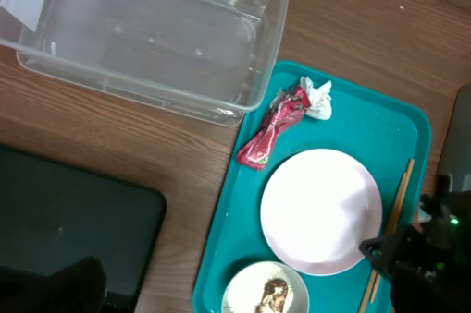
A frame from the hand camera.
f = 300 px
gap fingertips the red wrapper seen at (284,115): 34.6 cm
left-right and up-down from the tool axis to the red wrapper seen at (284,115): right 4.9 cm and down 4.8 cm
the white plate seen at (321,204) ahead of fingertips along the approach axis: 32.2 cm
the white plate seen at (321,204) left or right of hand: right
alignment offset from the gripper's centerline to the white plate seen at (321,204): right 11.1 cm and down 18.4 cm
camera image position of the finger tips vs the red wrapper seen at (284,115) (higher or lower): lower
